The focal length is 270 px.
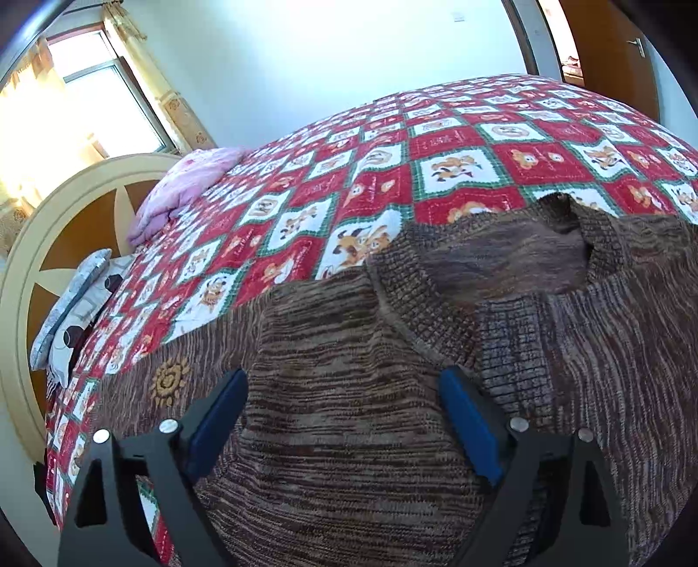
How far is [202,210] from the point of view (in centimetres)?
67.0

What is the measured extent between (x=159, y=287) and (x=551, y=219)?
1.778ft

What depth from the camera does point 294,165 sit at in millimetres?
519

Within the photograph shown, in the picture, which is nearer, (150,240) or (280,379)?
(280,379)

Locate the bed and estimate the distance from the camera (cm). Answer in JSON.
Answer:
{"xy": [458, 144], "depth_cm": 26.1}

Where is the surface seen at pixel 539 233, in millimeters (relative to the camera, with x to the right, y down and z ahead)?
(118, -38, 124)

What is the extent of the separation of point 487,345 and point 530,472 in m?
0.061

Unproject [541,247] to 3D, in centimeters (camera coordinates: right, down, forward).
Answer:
(11.2, -2.8, 11.7)

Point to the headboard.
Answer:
(26, 279)

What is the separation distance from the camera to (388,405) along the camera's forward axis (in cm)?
10.6

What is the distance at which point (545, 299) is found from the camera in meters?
0.097

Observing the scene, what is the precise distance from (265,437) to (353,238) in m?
0.165

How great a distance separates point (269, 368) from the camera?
14.6 cm

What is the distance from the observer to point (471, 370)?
96mm

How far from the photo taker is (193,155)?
1.094m

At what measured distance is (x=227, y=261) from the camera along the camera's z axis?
0.319 metres

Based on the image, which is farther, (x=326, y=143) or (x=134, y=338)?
(x=326, y=143)

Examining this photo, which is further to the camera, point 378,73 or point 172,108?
point 378,73

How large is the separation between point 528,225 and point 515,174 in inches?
3.87
